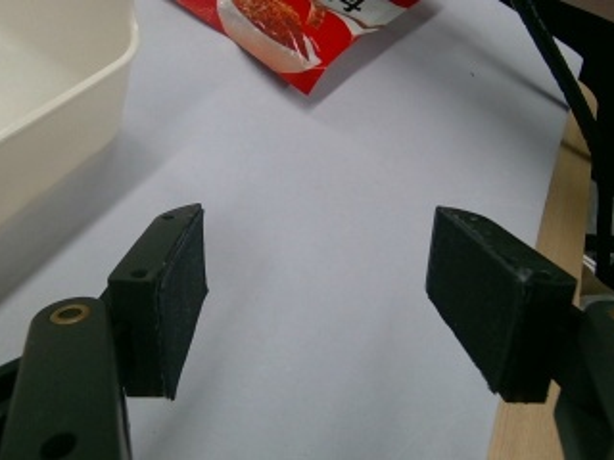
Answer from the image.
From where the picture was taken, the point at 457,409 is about 18 cm away.
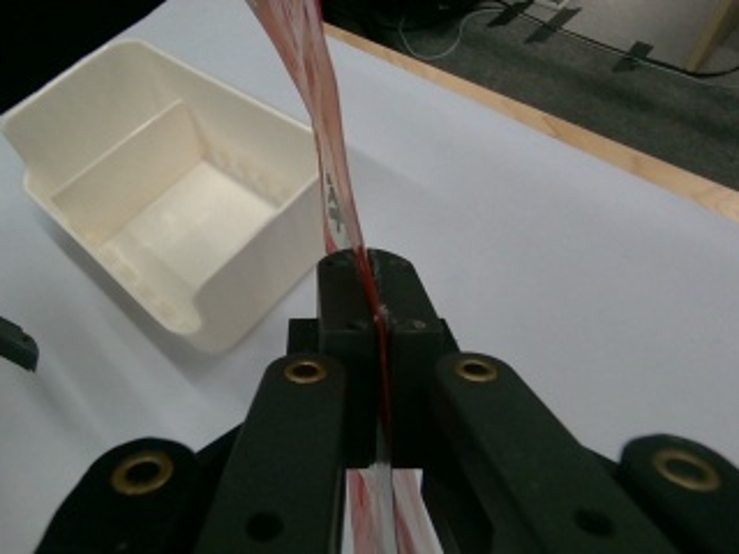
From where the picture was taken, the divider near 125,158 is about 37 cm away.
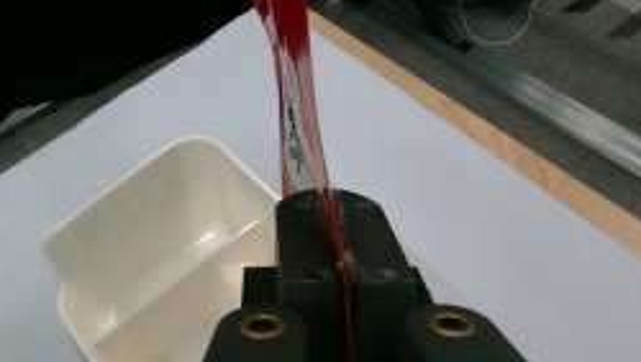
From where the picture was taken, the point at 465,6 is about 158 cm away.
